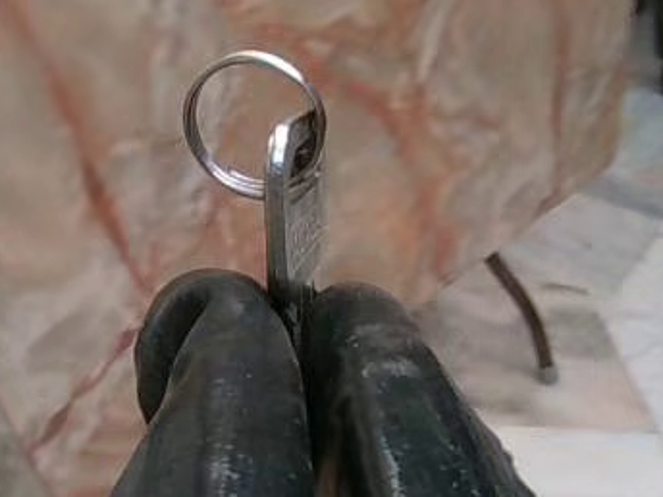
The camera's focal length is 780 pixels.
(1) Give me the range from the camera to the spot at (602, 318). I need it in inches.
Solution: About 47.7in.
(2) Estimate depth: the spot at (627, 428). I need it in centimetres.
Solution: It's about 103.9cm away.
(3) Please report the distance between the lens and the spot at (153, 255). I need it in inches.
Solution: 25.0in, roughly.
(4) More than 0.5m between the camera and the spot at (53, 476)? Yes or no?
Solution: yes
